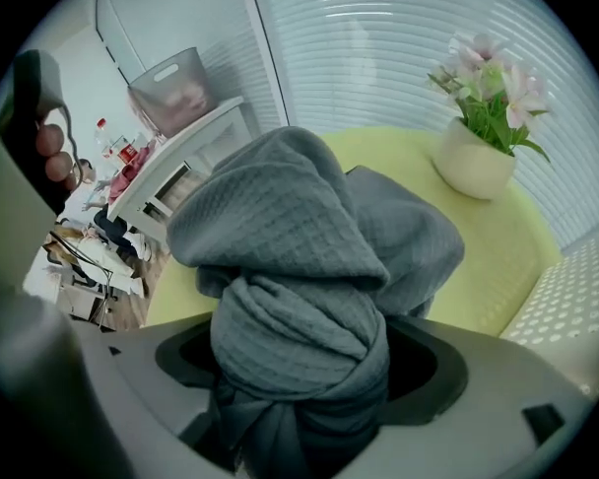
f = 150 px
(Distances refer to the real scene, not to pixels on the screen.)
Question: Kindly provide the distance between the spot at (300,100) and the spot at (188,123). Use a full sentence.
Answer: A straight line from the spot at (300,100) to the spot at (188,123) would be 37.8 centimeters long.

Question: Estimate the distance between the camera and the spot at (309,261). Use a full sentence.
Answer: The estimated depth of the spot at (309,261) from the camera is 6.8 centimeters.

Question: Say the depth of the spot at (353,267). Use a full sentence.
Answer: The spot at (353,267) has a depth from the camera of 6.6 centimeters.

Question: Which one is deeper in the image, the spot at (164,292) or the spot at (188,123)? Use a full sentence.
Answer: Between the spot at (164,292) and the spot at (188,123), the one that lies farther from the camera is the spot at (188,123).

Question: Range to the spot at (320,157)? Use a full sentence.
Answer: The range from the camera to the spot at (320,157) is 9.3 centimeters.

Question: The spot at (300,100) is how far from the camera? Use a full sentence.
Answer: The distance between the lens and the spot at (300,100) is 35.7 centimeters.

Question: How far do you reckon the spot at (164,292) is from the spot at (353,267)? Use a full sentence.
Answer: The distance from the spot at (164,292) to the spot at (353,267) is 23.4 centimeters.

